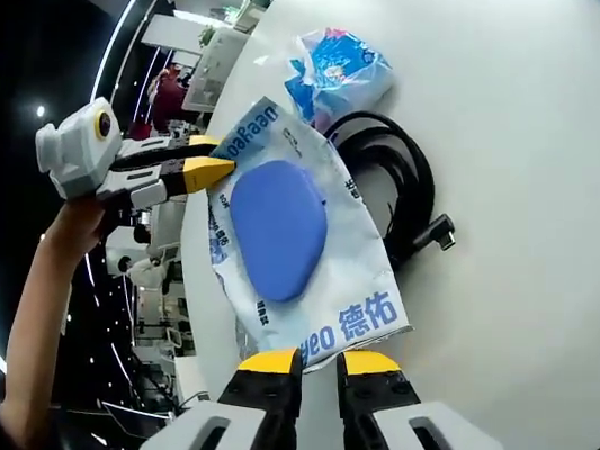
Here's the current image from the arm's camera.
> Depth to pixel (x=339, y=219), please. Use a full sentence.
The distance from the camera to pixel (x=339, y=219) is 145 mm.
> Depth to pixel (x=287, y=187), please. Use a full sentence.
In camera coordinates, pixel (x=287, y=187) has a depth of 172 mm.
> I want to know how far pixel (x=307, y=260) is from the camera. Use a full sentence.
Measured from the camera, pixel (x=307, y=260) is 150 mm away.
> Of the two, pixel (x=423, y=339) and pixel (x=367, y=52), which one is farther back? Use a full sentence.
As for pixel (x=423, y=339) and pixel (x=367, y=52), the farther away is pixel (x=367, y=52).
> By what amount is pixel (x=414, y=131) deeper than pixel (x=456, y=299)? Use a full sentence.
Pixel (x=414, y=131) is more remote from the camera than pixel (x=456, y=299) by 35 mm.
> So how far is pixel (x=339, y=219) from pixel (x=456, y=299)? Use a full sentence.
Taking depth into account, pixel (x=339, y=219) and pixel (x=456, y=299) are 87 mm apart.
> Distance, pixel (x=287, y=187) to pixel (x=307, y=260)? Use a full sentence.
The distance of pixel (x=287, y=187) from pixel (x=307, y=260) is about 56 mm.
